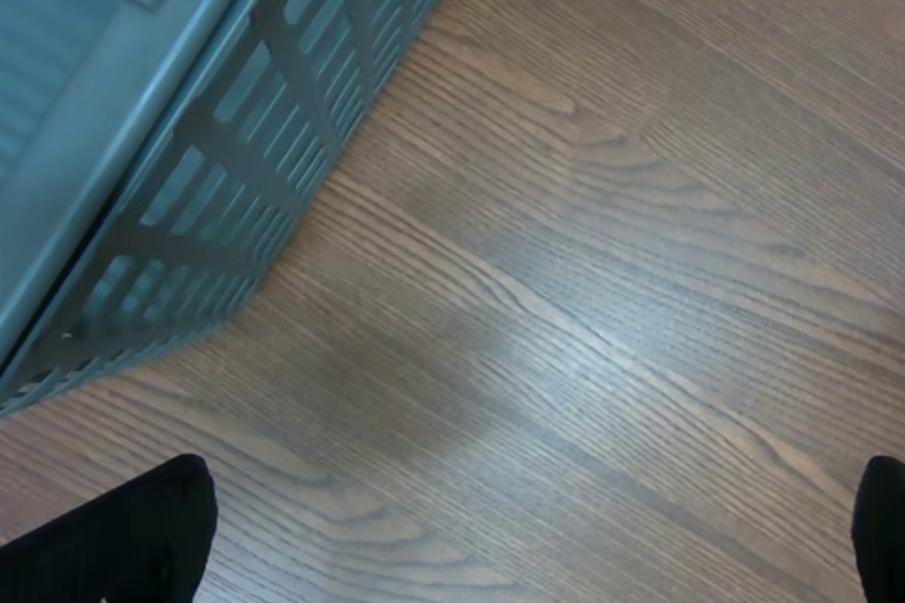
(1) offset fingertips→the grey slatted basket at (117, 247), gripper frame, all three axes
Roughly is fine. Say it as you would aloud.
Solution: four inches left / zero inches up / three inches forward
